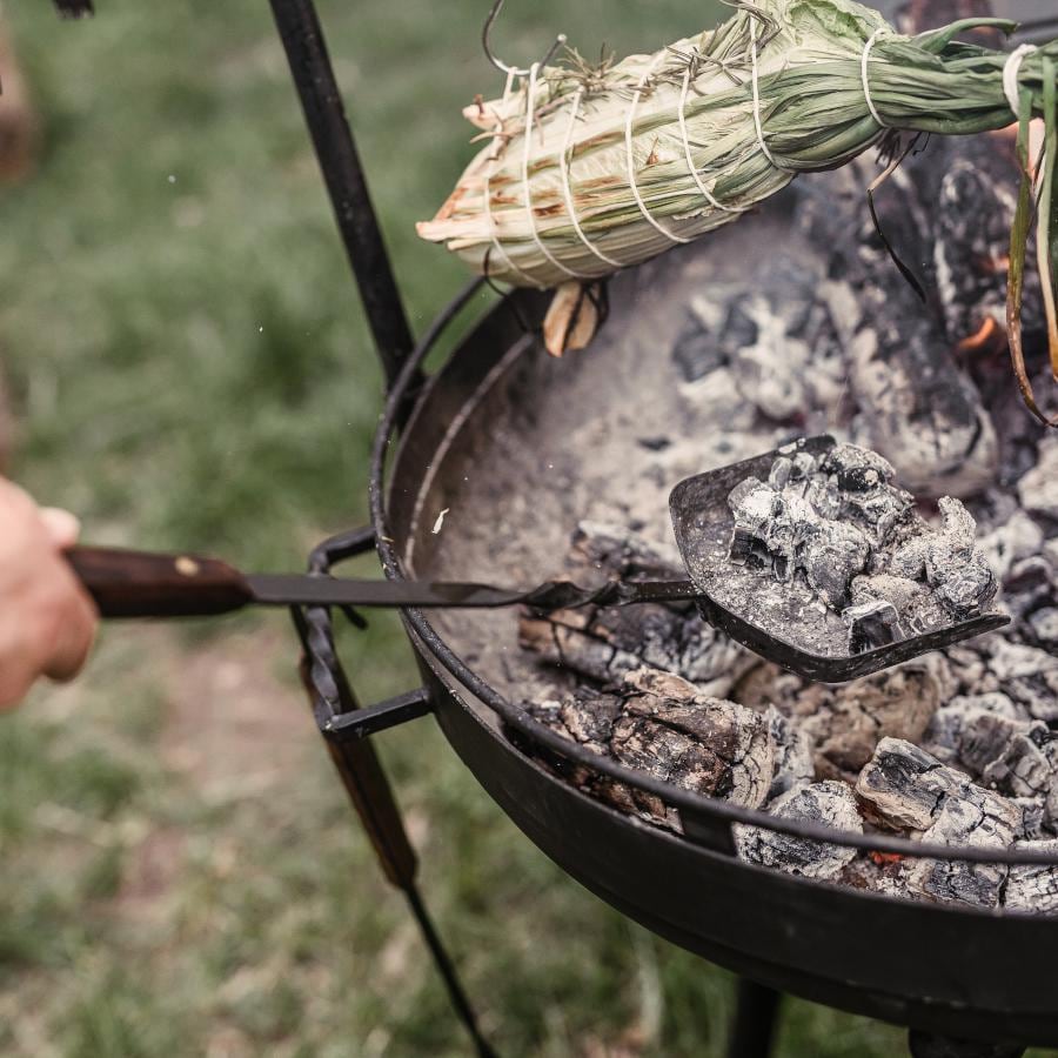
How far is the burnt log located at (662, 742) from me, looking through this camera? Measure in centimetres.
About 112.3 centimetres.
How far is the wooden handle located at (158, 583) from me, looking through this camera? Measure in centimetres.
About 92.7 centimetres.
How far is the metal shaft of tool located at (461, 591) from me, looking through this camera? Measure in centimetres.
About 105.8 centimetres.
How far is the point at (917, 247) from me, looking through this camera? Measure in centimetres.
About 135.0 centimetres.
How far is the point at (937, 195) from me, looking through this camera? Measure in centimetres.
About 135.6 centimetres.
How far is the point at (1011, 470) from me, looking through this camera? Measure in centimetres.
About 133.6 centimetres.
